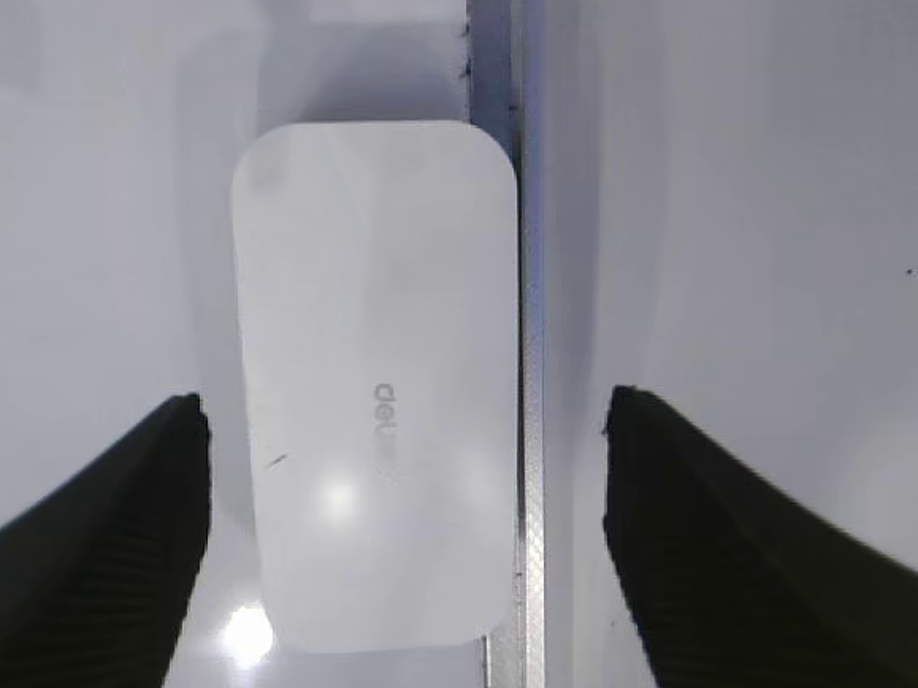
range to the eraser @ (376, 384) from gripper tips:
5.5 cm
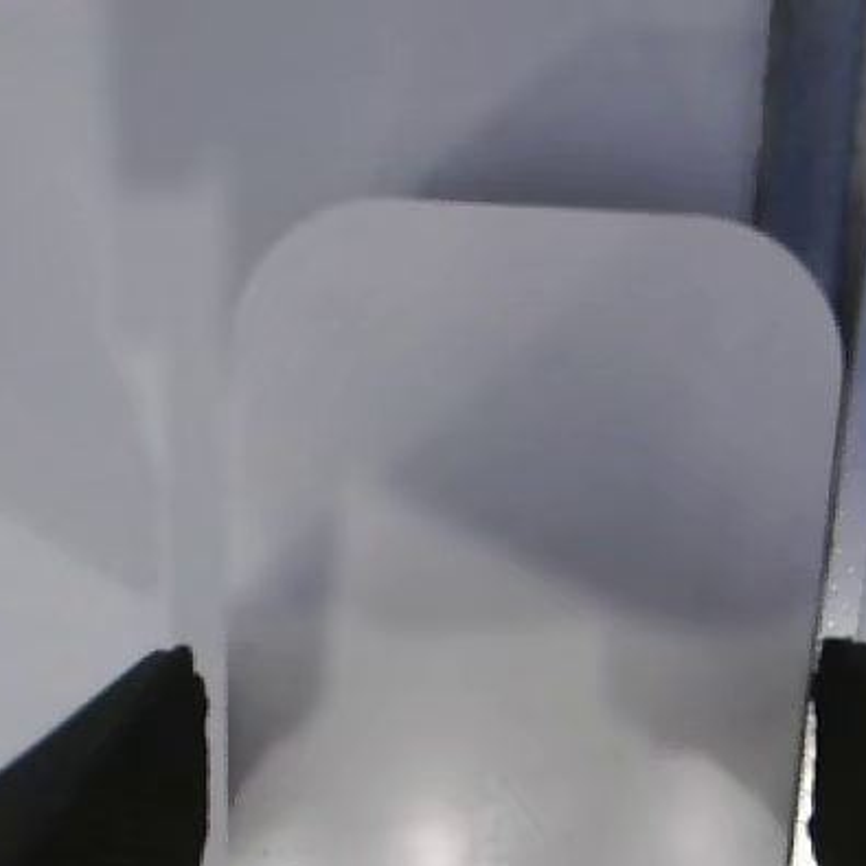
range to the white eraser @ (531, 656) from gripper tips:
1.2 cm
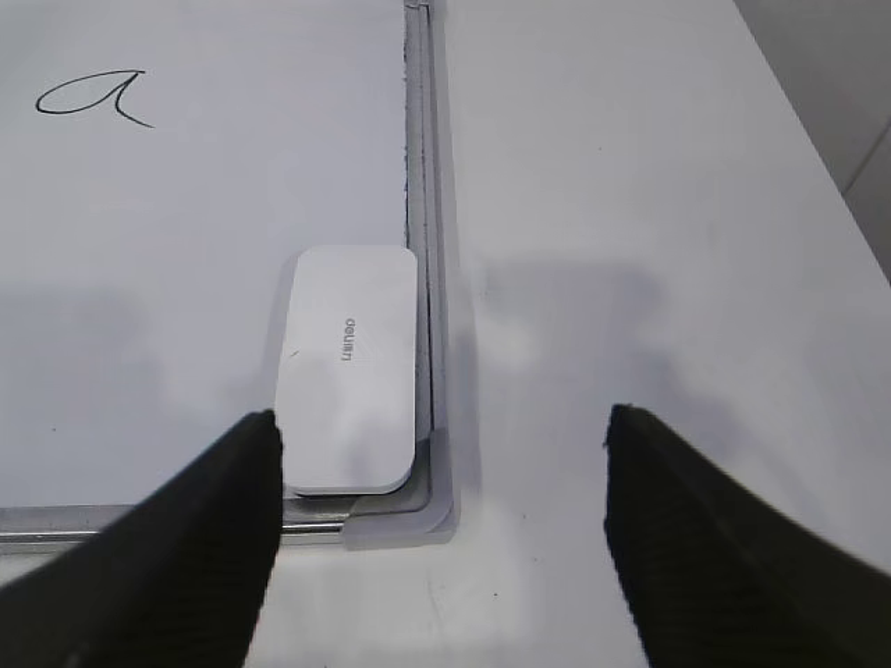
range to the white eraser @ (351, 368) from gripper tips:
18.4 cm
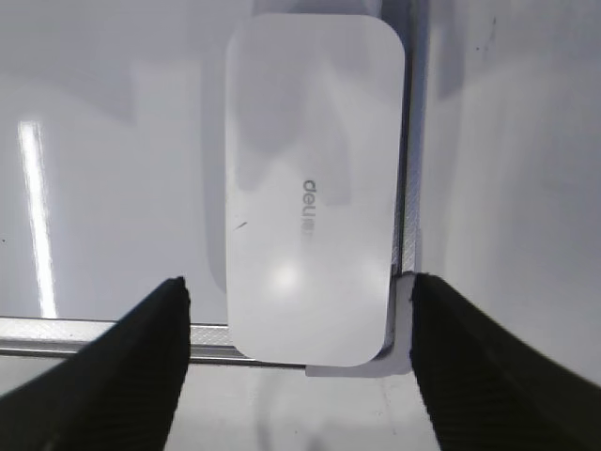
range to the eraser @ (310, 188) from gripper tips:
5.2 cm
